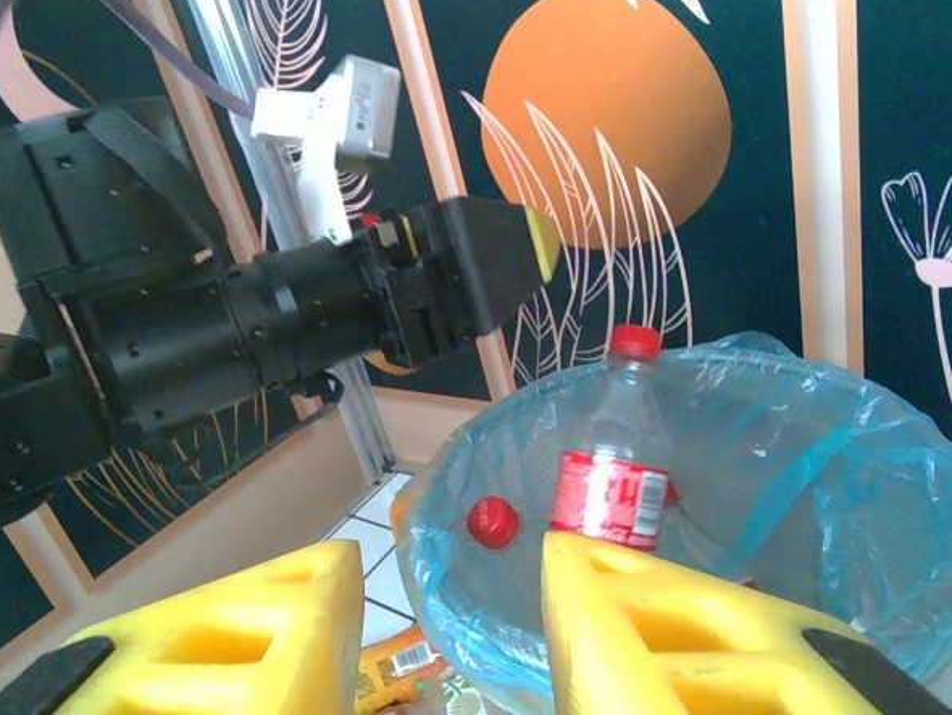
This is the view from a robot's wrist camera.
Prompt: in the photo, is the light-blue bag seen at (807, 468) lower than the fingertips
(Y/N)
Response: N

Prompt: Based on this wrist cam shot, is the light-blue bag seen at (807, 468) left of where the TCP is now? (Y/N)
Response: N

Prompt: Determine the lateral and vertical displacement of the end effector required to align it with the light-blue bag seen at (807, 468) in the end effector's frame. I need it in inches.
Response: 8.2 inches right and 6.1 inches down

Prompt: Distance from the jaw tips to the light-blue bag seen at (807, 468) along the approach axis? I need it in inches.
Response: 8.6 inches

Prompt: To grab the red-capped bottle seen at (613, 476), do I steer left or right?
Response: right

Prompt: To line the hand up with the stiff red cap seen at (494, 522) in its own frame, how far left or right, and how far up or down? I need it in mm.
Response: 33 millimetres right and 201 millimetres down

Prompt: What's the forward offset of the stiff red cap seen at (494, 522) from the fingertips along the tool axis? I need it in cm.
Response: 22.6 centimetres

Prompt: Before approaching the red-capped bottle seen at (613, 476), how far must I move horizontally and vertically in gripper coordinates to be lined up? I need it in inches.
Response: 3.8 inches right and 6.2 inches down

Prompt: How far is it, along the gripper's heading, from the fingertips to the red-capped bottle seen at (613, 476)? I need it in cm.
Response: 21.4 centimetres

